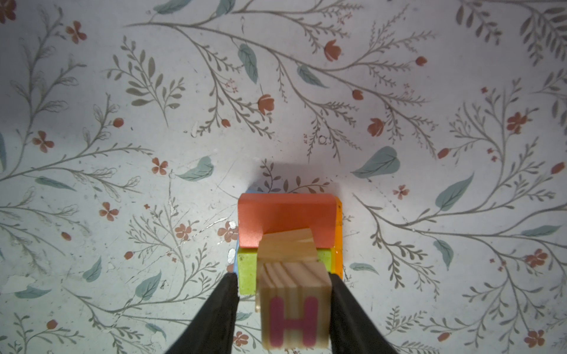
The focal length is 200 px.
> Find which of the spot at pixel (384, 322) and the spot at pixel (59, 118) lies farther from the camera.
the spot at pixel (384, 322)
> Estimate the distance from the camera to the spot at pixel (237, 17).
roughly 12.5 cm
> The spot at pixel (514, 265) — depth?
roughly 15.8 cm
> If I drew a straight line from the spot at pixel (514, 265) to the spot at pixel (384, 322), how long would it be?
roughly 11.2 cm
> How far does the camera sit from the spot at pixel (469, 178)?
roughly 14.5 cm
